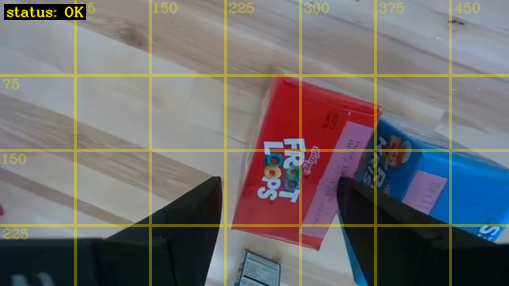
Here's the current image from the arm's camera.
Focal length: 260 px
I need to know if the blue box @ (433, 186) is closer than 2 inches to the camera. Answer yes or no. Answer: no
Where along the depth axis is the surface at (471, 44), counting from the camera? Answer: ~7.3 inches
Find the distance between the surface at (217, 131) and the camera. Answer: ~9.3 inches
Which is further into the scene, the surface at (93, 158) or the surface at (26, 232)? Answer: the surface at (26, 232)
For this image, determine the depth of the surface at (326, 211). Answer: ~4.5 inches
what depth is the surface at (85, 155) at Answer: ~10.4 inches
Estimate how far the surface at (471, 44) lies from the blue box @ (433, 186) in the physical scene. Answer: ~6.1 inches
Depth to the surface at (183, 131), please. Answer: ~9.4 inches
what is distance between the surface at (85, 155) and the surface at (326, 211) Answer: ~10.2 inches
